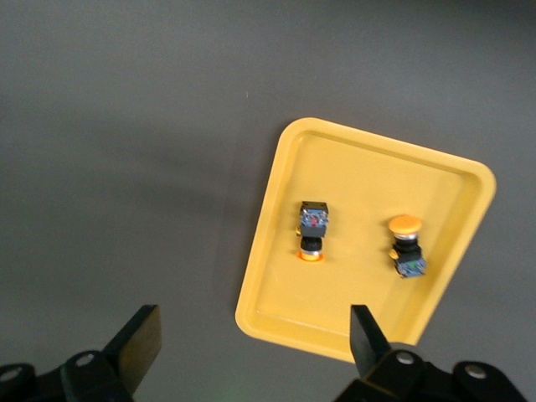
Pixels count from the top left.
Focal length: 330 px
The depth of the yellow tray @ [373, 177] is 41.8 cm.
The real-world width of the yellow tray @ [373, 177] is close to 26.5 cm.
